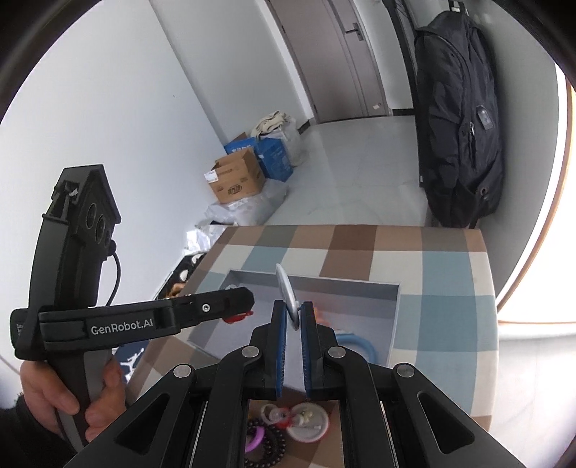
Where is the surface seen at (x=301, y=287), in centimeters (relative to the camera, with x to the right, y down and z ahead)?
(0.8, 3.6, 21.6)

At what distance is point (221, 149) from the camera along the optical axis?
124.3 centimetres

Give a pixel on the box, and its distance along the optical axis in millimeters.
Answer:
(360, 288), 181 millimeters

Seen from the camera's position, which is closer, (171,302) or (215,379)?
(215,379)

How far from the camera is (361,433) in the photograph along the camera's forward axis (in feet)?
0.135

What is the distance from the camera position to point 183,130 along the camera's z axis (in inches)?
38.68

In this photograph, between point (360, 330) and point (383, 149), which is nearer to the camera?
point (360, 330)

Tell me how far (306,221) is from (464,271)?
35.35 inches

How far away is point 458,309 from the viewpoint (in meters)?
0.175

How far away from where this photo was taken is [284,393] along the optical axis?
0.184 metres

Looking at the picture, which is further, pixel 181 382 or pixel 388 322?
pixel 388 322

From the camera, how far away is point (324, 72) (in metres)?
1.753

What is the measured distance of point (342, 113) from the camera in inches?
81.71

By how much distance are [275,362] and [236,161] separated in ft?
3.672

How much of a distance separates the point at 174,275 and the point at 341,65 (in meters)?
2.358

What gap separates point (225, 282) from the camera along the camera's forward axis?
23.7 centimetres

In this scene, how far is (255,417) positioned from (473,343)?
22.1 cm

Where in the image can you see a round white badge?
[286, 292]

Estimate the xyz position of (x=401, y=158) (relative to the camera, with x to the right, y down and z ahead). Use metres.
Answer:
(0.684, -0.581, 1.204)
